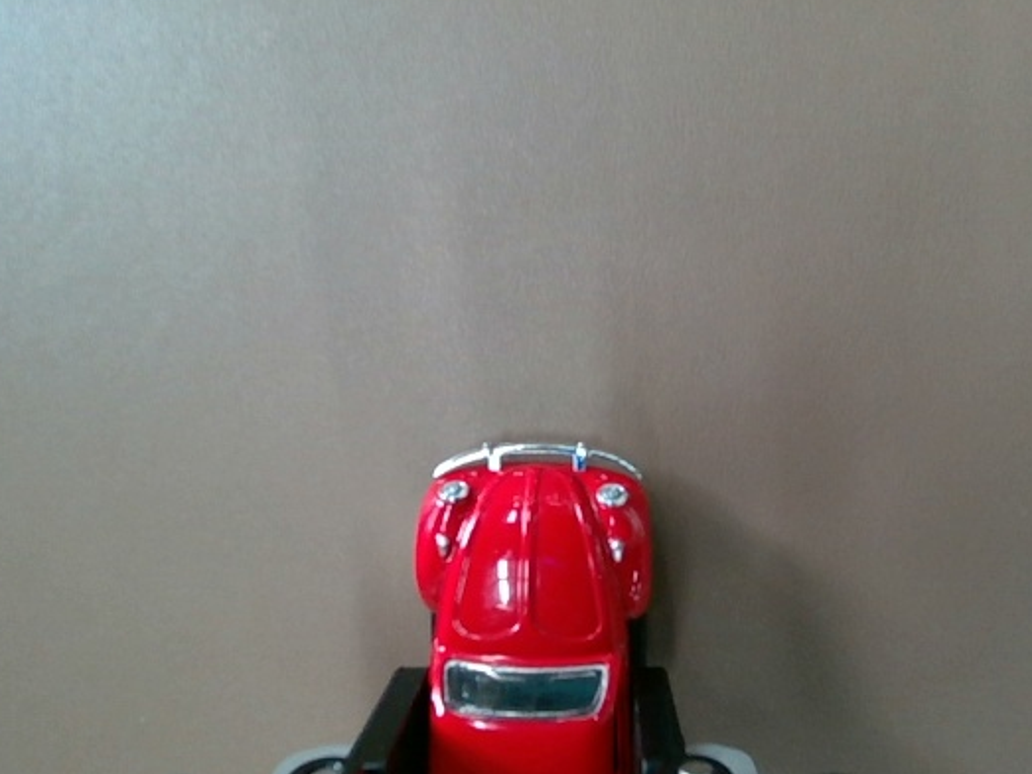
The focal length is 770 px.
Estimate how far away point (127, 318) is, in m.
0.164
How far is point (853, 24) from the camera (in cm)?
14.7
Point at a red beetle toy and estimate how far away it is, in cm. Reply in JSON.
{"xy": [533, 530], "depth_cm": 13.4}
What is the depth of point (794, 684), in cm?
16.0
